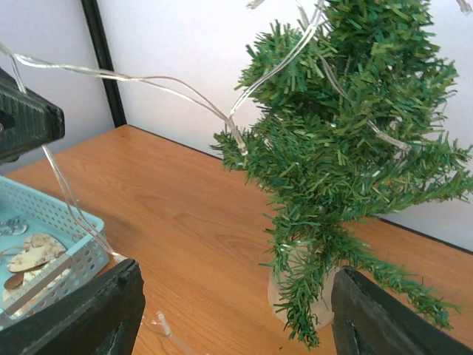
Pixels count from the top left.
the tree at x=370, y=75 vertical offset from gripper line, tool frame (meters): 0.044 up
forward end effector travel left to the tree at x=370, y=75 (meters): 0.132
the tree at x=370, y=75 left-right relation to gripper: right
